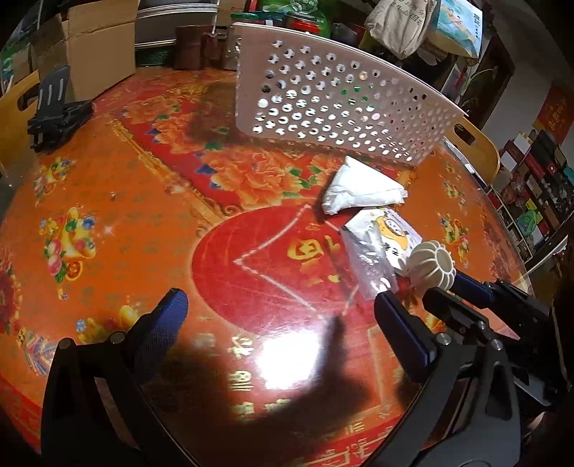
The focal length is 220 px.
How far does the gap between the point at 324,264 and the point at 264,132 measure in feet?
0.474

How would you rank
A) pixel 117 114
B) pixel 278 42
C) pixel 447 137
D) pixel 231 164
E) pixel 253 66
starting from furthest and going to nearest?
1. pixel 447 137
2. pixel 117 114
3. pixel 231 164
4. pixel 253 66
5. pixel 278 42

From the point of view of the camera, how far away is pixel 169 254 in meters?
0.134

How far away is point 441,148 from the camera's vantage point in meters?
0.423

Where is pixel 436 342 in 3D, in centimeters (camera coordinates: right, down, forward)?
(6.0, 4.5, 6.1)

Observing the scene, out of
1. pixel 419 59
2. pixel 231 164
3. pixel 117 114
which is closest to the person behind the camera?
pixel 231 164

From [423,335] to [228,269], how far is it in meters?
0.117

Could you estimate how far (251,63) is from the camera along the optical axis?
0.147 meters

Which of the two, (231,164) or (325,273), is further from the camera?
(231,164)

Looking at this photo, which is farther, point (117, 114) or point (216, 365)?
point (117, 114)

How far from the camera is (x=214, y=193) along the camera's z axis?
174mm

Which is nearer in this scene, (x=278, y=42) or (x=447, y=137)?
(x=278, y=42)

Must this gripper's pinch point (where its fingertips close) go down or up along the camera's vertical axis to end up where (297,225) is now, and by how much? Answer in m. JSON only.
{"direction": "up", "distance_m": 0.036}

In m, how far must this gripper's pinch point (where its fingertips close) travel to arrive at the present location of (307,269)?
0.030

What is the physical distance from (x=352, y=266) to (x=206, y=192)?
0.426 feet

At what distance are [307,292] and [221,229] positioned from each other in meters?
0.074

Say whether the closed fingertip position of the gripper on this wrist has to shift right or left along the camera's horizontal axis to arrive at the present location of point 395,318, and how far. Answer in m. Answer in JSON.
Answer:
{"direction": "right", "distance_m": 0.052}

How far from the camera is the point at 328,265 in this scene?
6.20 inches

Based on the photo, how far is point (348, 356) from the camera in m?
0.120

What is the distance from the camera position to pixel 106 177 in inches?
6.19

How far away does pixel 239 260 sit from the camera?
5.71 inches

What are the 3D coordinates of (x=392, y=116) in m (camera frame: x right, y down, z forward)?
(0.120, -0.118, 0.195)

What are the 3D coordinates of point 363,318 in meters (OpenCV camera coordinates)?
(0.058, 0.065, 0.138)

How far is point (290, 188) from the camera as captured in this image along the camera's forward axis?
197 mm

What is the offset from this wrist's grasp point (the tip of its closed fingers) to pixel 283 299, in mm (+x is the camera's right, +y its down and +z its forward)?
(2, 12, 5)

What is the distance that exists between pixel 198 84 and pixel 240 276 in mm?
354
